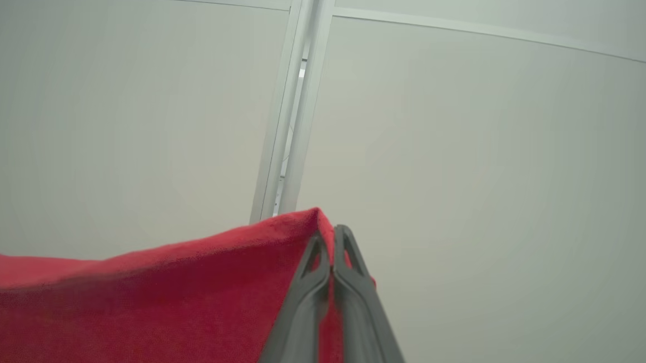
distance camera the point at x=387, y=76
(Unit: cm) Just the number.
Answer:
39.0
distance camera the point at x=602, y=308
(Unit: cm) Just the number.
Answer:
39.6
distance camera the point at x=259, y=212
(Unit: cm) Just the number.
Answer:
40.3
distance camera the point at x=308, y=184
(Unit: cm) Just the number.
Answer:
40.4
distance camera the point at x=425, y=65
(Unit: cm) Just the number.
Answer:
39.5
